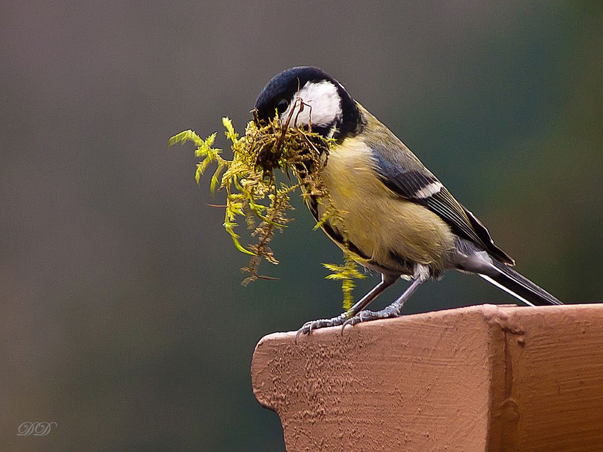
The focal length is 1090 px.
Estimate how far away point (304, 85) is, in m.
0.362
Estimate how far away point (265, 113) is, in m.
0.352
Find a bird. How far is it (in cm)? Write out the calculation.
Location: (385, 201)
Edge pixels: (274, 78), (529, 305)
Span in the image = sqrt((529 - 274)**2 + (305 - 78)**2) = 341 px
Real span ~ 11.4 cm
Depth = focal length * real span / span in the image = 1090 * 11.4 / 341 = 36.4 cm
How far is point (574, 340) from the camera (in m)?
0.261
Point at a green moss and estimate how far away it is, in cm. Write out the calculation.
Location: (268, 191)
Edge pixels: (222, 119), (351, 305)
Span in the image = sqrt((351 - 222)**2 + (305 - 119)**2) = 226 px
Real span ~ 6.8 cm
Depth = focal length * real span / span in the image = 1090 * 6.8 / 226 = 32.8 cm
